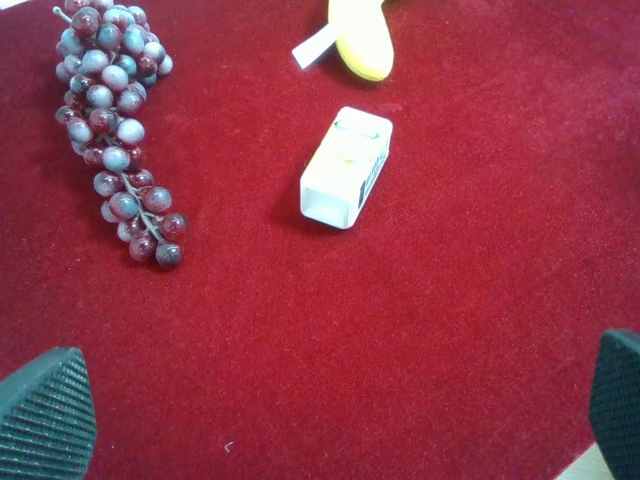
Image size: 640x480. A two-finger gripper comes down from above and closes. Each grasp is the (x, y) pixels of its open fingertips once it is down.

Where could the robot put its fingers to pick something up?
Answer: [[305, 162], [390, 190]]

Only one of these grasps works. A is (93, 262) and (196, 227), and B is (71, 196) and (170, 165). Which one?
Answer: B

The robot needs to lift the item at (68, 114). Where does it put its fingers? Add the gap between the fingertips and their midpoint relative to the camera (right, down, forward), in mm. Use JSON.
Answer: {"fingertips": [[63, 175], [172, 146]], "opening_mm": 77, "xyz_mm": [-146, -58, 440]}

